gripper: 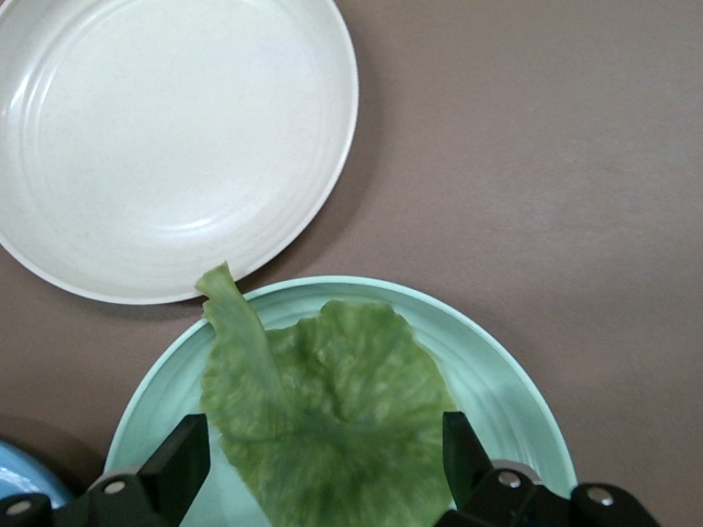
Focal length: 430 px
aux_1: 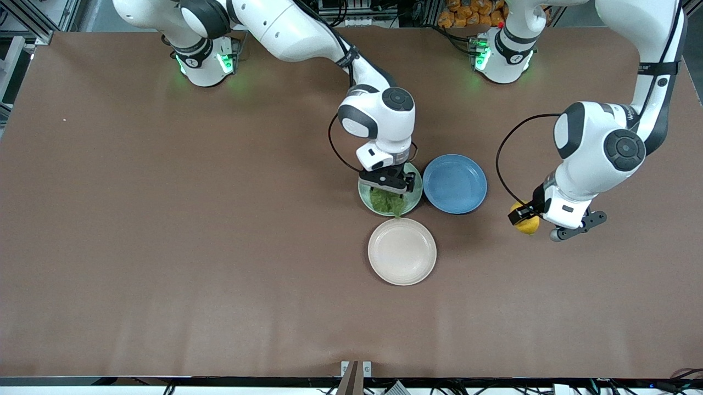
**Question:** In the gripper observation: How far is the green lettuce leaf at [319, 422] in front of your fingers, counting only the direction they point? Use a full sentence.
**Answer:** Projected onto the approach axis, the distance from the fingertips to the green lettuce leaf at [319, 422] comes to 2.7 centimeters.

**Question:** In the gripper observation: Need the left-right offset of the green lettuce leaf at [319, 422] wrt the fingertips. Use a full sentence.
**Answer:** The sideways correction needed to align the end effector with the green lettuce leaf at [319, 422] is 0.4 centimeters left.

